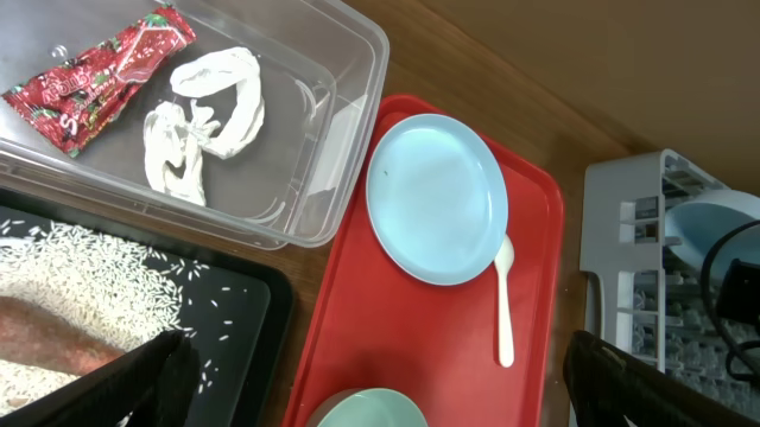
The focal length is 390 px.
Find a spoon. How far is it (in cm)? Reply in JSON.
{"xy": [505, 256], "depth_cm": 45.8}
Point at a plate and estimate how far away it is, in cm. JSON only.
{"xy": [436, 189], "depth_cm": 42.9}
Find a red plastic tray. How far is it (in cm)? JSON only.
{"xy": [401, 332], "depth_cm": 38.7}
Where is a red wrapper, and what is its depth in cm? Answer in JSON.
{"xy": [69, 100], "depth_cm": 27.3}
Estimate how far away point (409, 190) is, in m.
0.41
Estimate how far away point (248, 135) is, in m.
0.32
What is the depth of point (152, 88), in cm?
30.5
